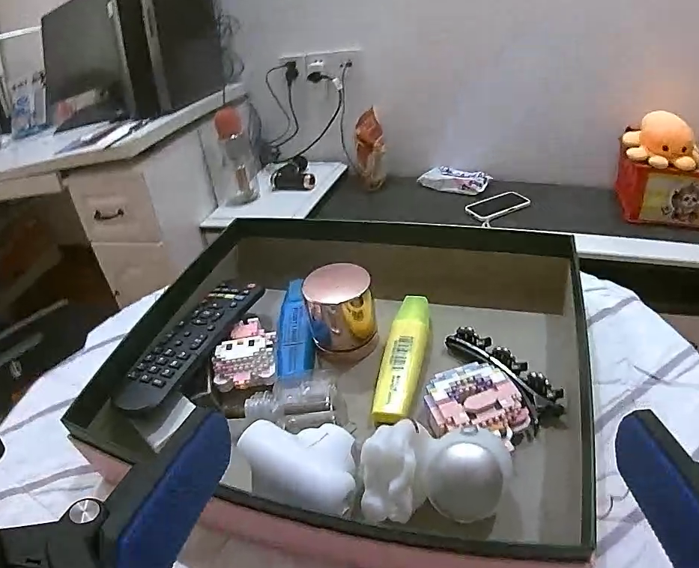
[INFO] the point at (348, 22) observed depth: 44 in
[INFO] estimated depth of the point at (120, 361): 11 in
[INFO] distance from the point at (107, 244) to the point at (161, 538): 48 in
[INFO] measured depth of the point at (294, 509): 7 in
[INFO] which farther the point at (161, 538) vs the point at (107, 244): The point at (107, 244)
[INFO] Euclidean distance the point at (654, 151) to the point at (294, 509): 43 in
